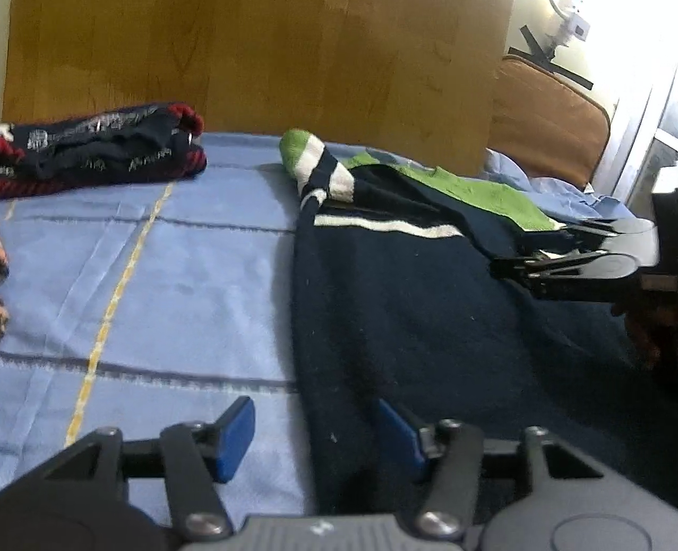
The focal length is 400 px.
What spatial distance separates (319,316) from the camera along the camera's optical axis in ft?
0.75

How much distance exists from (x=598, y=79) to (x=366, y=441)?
0.82 m

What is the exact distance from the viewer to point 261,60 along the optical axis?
47.2cm

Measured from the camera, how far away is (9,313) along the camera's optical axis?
17.8 cm

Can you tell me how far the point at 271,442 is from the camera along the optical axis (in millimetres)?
160

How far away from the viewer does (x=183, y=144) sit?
0.35m

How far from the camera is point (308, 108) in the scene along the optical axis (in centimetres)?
52.5

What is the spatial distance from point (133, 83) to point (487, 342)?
519mm

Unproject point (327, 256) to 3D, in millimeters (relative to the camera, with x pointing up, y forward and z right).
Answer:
(13, 280, -8)

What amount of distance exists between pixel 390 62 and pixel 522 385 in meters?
0.48

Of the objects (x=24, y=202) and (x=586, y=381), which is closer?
(x=586, y=381)

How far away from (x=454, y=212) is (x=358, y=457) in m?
0.27

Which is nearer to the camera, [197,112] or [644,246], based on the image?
[644,246]

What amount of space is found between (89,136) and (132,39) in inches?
8.20

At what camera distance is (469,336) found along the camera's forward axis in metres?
0.24

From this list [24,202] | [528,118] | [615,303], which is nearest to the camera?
[615,303]

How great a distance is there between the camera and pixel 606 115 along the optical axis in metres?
0.64

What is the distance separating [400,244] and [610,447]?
8.49 inches

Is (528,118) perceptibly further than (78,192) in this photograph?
Yes

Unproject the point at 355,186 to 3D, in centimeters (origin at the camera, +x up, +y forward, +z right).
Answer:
(8.4, 36.4, 1.6)

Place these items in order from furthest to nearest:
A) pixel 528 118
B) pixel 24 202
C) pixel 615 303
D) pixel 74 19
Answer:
pixel 528 118 > pixel 74 19 > pixel 24 202 > pixel 615 303

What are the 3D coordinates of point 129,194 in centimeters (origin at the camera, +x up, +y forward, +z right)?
(7.7, 31.8, -18.8)

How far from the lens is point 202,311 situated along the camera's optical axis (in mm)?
213
